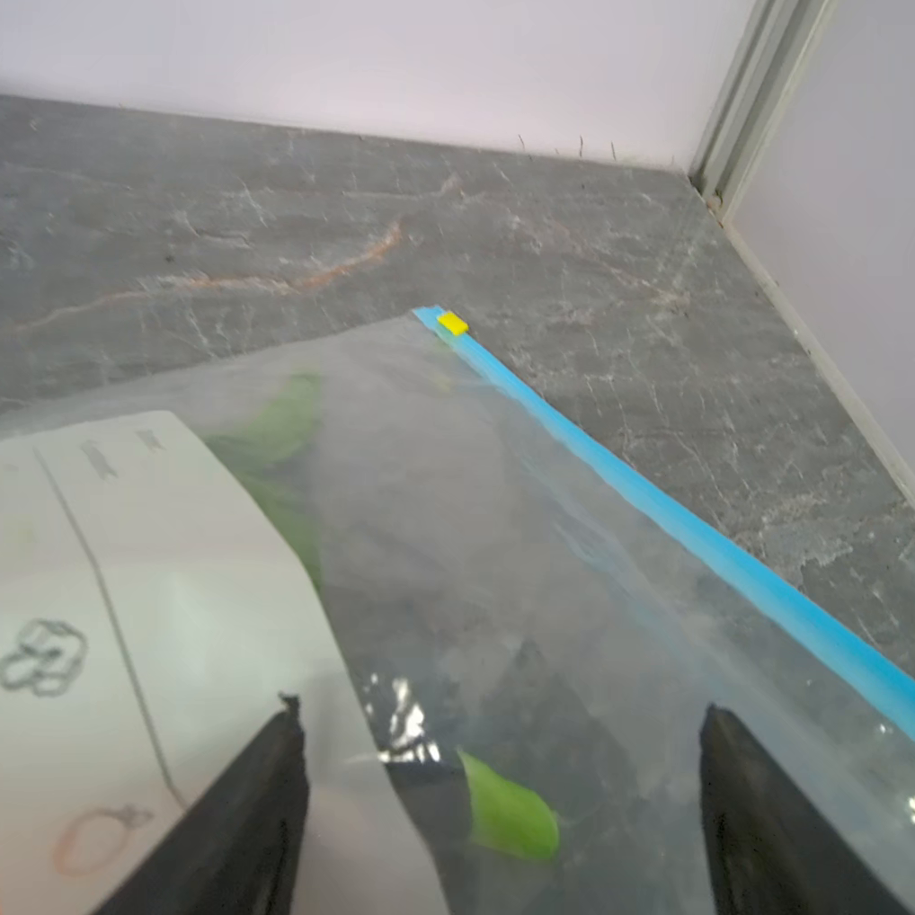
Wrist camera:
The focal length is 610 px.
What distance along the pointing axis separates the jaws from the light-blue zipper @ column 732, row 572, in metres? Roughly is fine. Around 0.11 m to go.
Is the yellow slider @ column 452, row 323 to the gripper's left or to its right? Left for the yellow slider @ column 452, row 323.
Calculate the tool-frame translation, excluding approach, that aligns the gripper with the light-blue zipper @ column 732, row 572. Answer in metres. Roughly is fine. You'd move 0.09 m right and 0.07 m down.
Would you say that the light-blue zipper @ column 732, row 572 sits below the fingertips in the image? No.
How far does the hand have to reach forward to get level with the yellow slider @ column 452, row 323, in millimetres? I'd say 209 mm.
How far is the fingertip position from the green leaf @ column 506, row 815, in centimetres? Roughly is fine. About 8 cm.
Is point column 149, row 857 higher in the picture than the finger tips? No.
